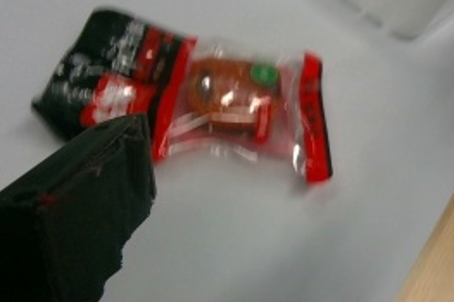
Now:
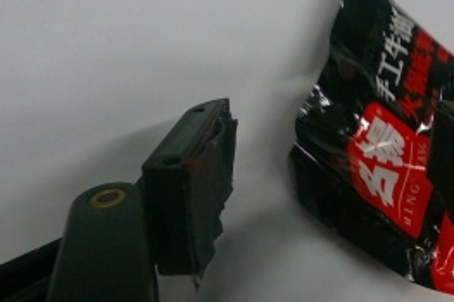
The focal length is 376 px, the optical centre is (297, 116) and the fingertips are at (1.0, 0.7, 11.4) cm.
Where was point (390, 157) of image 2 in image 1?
[122, 103]
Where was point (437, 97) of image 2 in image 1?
[164, 63]
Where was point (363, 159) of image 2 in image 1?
[100, 109]
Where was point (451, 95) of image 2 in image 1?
[169, 63]
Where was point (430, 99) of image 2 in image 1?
[157, 65]
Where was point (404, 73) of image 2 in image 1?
[137, 54]
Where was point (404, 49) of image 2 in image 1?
[136, 42]
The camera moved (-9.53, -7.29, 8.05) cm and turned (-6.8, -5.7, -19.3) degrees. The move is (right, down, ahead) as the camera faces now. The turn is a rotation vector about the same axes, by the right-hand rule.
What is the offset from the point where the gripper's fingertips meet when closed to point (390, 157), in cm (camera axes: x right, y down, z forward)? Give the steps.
Match in image 1: (122, 103)
Lens distortion: small
Corrected for the turn = (122, 103) rotated by (6.8, 5.7, 19.3) degrees = (183, 10)
Parallax in x = 183 - 390 = -207 px
Pixels from centre = 183 - 297 = -114 px
Depth = (focal length × move right - pixels from centre × move ahead) / parallax = (376 × (-9.53) - (-114) × 8.05) / (-207) = (-3583.28 - (-917.7)) / (-207) = -2665.58 / (-207) = 12.9 cm
Right of the camera = (x - centre x) × depth / focal length = (390 - 297) × 12.9 / 376 = 3.2 cm
Down from the camera = (y - centre y) × depth / focal length = (157 - 116) × 12.9 / 376 = 1.4 cm
From the fingertips = (right, down, depth) - fingertips = (3.2, 1.4, 12.9) - (1.0, 0.7, 11.4) = (2.2, 0.7, 1.5) cm
Would closing now pinch that exact spot? maybe
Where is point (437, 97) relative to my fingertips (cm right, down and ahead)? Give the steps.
Match in image 1: (164, 63)
Lens distortion: small
Corrected for the turn = (164, 63) rotated by (6.8, 5.7, 19.3) degrees = (233, -16)
Parallax in x = 233 - 437 = -204 px
Pixels from centre = 233 - 297 = -64 px
Depth = (focal length × move right - pixels from centre × move ahead) / parallax = (376 × (-9.53) - (-64) × 8.05) / (-204) = (-3583.28 - (-515.2)) / (-204) = -3068.08 / (-204) = 15.0 cm
Right of the camera = (x - centre x) × depth / focal length = (437 - 297) × 15.0 / 376 = 5.6 cm
Down from the camera = (y - centre y) × depth / focal length = (97 - 116) × 15.0 / 376 = -0.8 cm
From the fingertips = (right, down, depth) - fingertips = (5.6, -0.8, 15.0) - (1.0, 0.7, 11.4) = (4.6, -1.5, 3.6) cm
Would closing now pinch that exact spot? no
